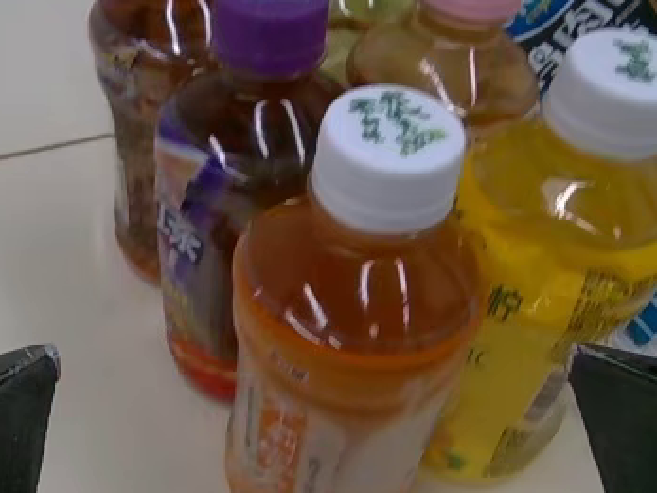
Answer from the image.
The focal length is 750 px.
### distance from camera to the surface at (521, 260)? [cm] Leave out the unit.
19.7

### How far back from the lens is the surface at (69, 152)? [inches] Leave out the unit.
14.5

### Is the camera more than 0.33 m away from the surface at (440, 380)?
nope

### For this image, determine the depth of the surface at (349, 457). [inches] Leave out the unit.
7.7

